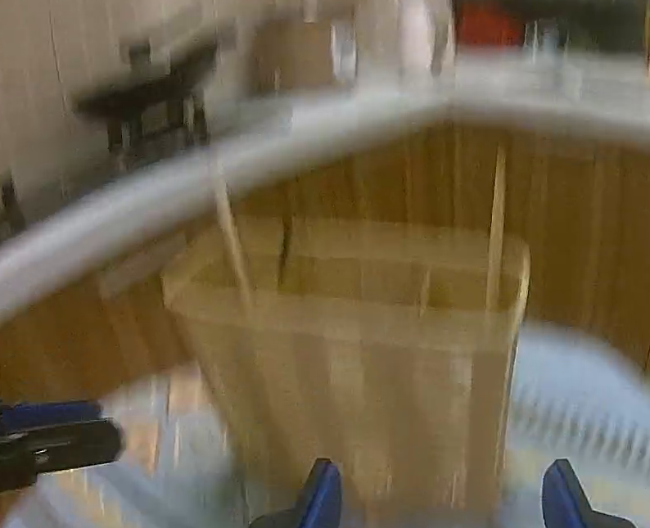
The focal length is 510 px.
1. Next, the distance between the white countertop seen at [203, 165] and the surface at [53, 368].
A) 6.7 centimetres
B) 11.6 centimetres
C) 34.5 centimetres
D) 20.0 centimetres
C
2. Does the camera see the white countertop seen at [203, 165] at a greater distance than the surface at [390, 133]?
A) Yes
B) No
B
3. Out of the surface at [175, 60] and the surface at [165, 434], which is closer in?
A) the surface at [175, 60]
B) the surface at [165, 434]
B
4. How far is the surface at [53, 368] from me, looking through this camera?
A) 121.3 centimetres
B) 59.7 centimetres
B
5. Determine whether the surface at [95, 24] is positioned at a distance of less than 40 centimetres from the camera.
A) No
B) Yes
A
